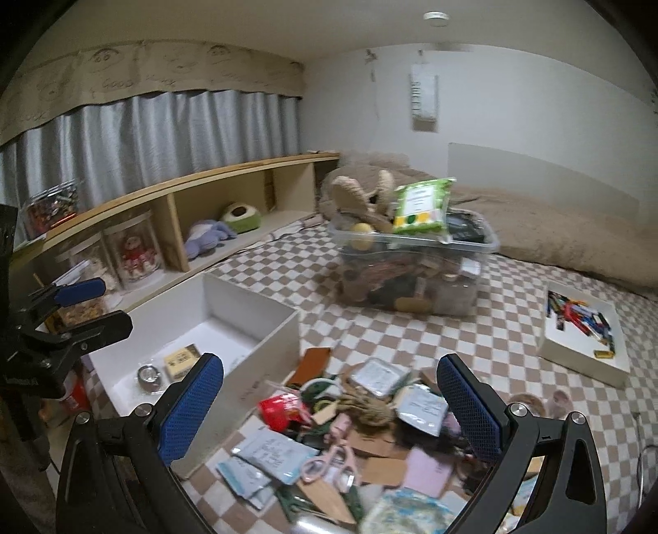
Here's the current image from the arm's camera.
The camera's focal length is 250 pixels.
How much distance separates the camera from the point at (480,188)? 37.0 inches
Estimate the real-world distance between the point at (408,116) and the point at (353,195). 36.0 inches
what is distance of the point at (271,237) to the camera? 37.4 inches
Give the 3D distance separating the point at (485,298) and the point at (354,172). 31.4 inches
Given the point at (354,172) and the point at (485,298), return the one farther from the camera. the point at (354,172)
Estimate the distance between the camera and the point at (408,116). 40.9 inches
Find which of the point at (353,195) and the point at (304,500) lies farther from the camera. the point at (353,195)
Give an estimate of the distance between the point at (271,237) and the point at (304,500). 34.4 inches
